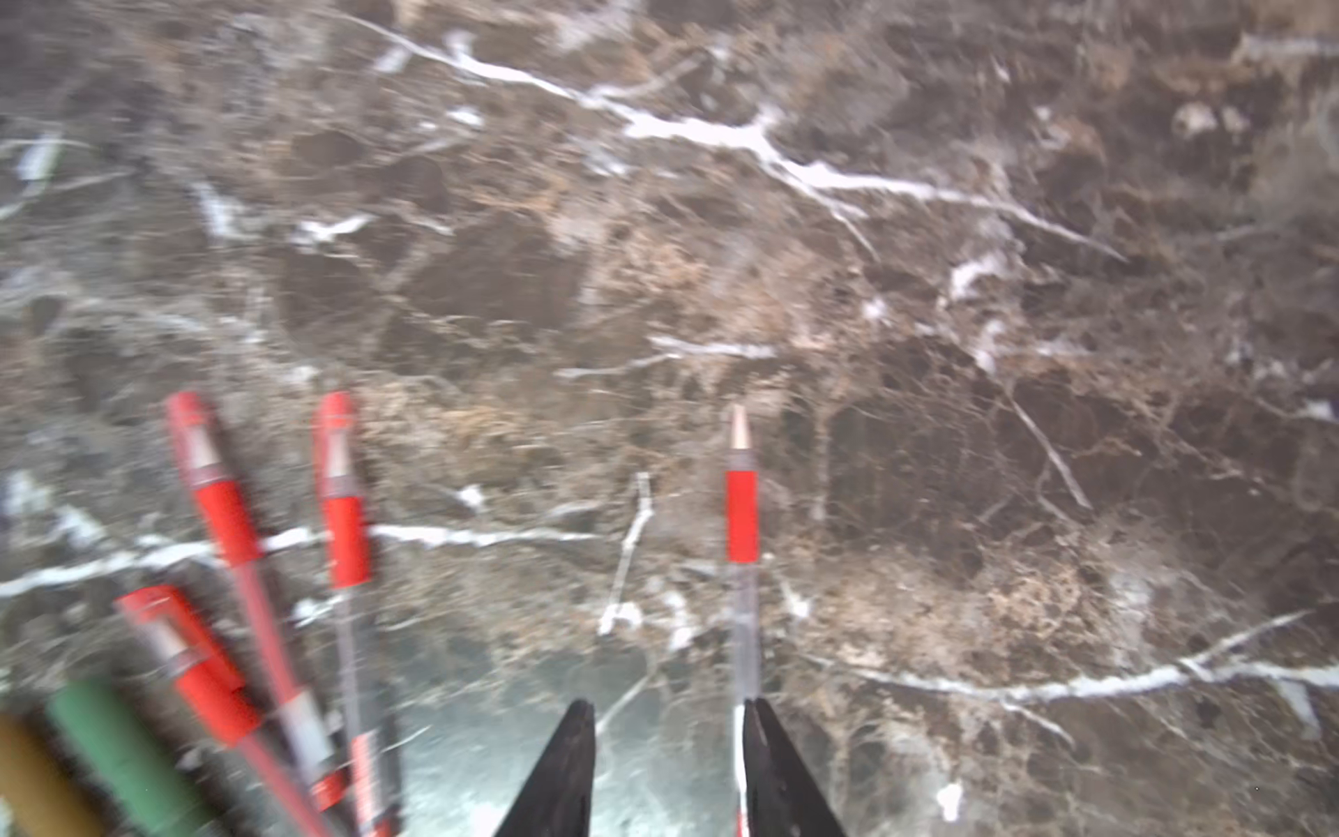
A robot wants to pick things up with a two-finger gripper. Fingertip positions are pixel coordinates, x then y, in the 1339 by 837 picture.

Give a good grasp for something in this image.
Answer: [[305, 504], [393, 485]]

